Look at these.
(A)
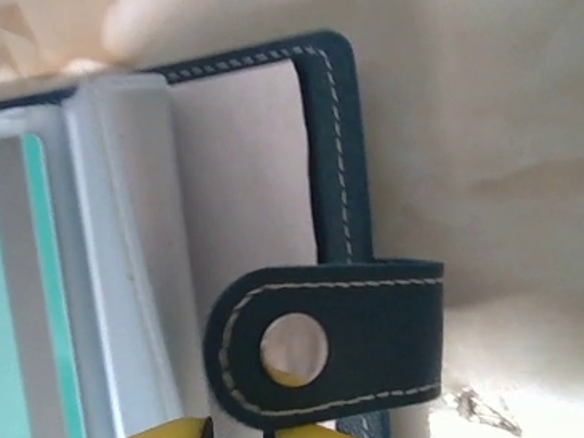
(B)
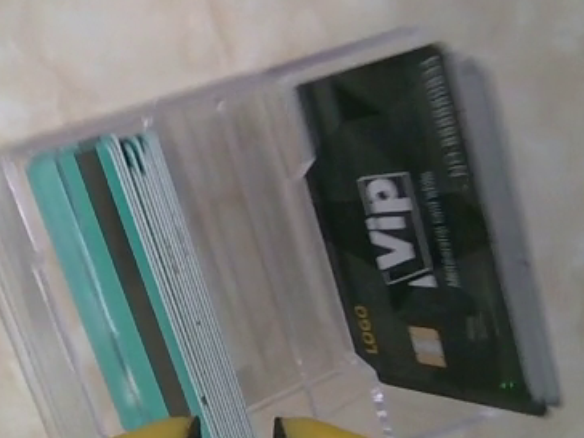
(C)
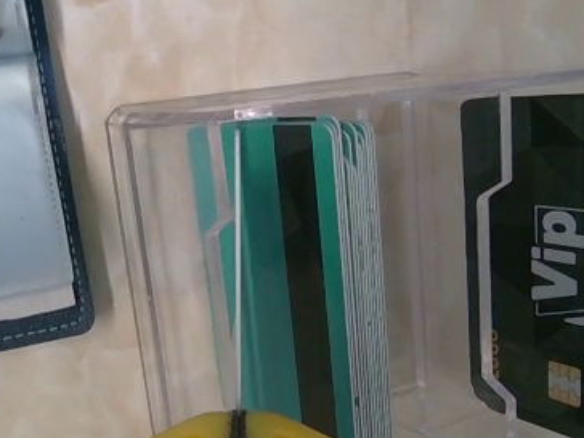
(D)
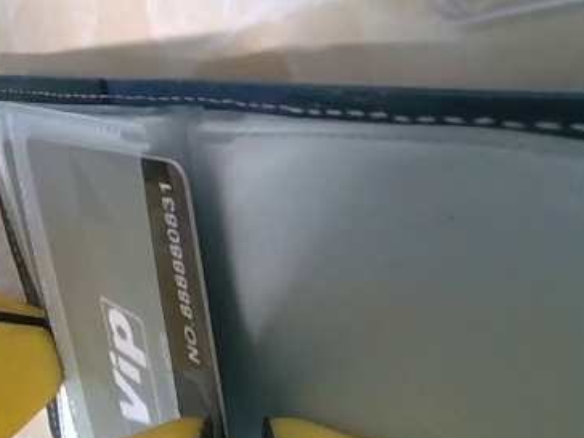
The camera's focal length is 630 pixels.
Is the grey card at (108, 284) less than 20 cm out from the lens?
yes
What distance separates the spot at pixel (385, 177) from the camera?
7.2 cm
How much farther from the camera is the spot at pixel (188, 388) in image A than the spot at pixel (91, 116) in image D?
2.6 cm
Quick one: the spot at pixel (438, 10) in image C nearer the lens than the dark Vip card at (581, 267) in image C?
no
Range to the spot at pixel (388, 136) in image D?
7.1 cm
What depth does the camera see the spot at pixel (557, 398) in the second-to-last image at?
17.2 cm
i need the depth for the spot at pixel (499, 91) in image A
11.6 cm
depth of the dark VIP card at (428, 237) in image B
16.1 cm
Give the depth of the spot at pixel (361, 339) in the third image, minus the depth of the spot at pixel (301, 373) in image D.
5.5 cm
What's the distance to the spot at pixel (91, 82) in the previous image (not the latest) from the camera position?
16.5 cm
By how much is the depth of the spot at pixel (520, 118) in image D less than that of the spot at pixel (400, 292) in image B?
11.2 cm
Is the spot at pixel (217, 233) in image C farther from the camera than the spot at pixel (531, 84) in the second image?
no
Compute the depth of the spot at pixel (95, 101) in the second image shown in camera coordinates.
18.5 cm
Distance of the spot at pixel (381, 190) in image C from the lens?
20.3 cm
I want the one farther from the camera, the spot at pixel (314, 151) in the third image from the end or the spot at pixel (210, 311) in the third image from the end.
the spot at pixel (314, 151) in the third image from the end
